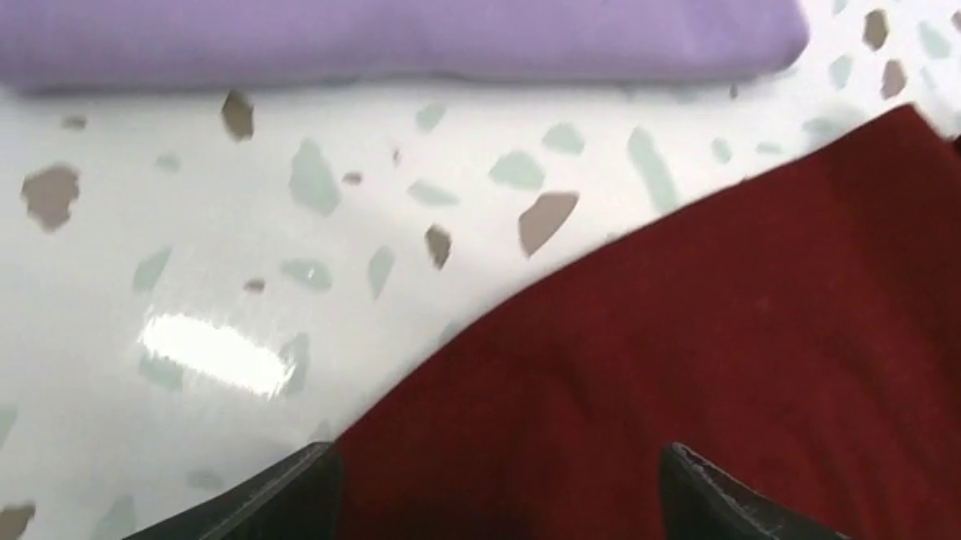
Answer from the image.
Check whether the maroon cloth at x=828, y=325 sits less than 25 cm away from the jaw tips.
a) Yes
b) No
a
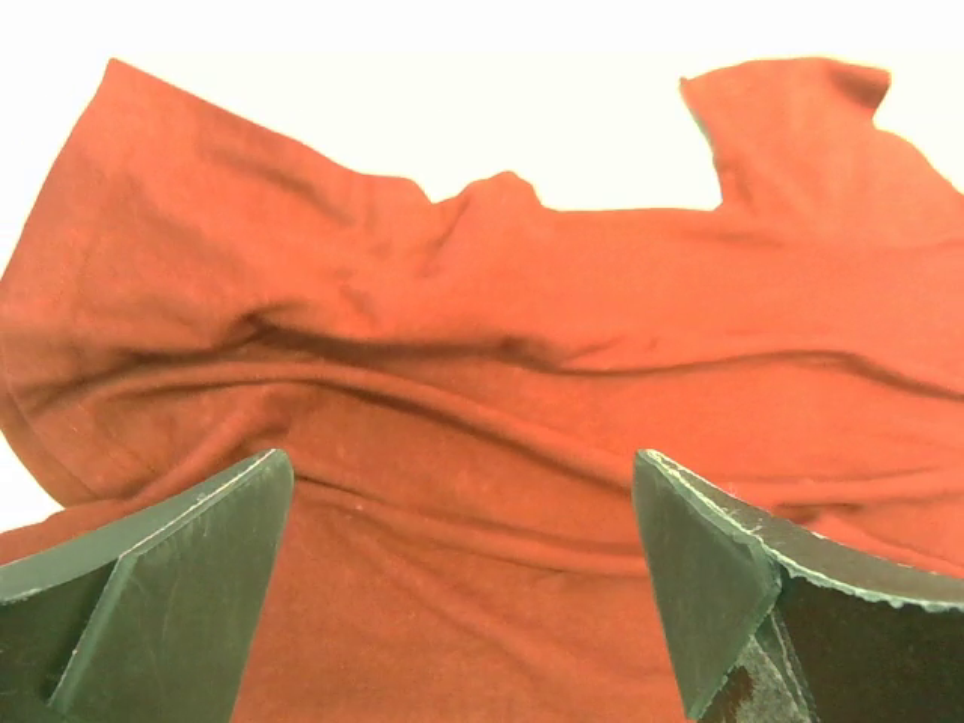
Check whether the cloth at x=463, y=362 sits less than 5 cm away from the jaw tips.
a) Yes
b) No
b
